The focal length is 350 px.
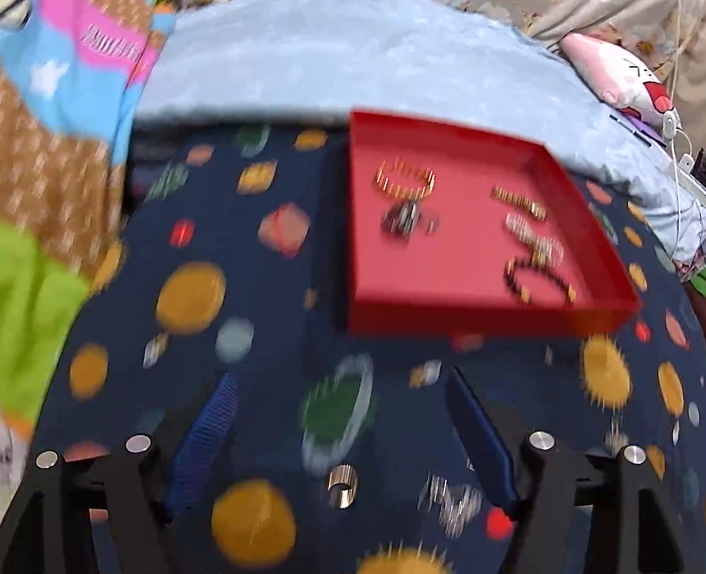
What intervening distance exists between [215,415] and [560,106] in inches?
29.19

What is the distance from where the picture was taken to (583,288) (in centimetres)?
28.7

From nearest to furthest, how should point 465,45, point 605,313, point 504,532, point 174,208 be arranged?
1. point 504,532
2. point 605,313
3. point 174,208
4. point 465,45

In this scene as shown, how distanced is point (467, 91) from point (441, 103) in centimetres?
9.6

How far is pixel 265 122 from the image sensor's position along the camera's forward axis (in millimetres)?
383

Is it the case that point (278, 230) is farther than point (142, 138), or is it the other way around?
point (142, 138)

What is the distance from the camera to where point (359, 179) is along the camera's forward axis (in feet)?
1.10

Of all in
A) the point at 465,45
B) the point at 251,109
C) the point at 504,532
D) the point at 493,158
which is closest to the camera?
the point at 504,532

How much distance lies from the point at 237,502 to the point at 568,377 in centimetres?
24.7

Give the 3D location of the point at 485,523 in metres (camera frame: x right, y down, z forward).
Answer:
(0.082, 0.144, 0.167)

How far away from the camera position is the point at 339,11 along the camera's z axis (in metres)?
0.70

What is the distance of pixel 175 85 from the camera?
0.36 meters

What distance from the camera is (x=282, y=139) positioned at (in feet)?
1.21

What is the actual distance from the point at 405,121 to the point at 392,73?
0.560ft

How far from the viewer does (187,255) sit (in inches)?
10.09

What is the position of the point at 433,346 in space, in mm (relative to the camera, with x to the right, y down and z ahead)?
(56, 41, 235)

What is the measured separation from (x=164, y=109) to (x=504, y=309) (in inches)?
16.09

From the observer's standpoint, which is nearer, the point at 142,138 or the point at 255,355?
the point at 255,355

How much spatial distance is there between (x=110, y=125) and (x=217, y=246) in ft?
0.73

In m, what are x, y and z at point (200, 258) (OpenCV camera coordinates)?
(-0.119, -0.022, 0.256)

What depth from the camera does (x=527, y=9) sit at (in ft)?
2.54

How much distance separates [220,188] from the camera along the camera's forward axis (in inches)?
12.12

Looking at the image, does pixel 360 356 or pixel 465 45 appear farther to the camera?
pixel 465 45
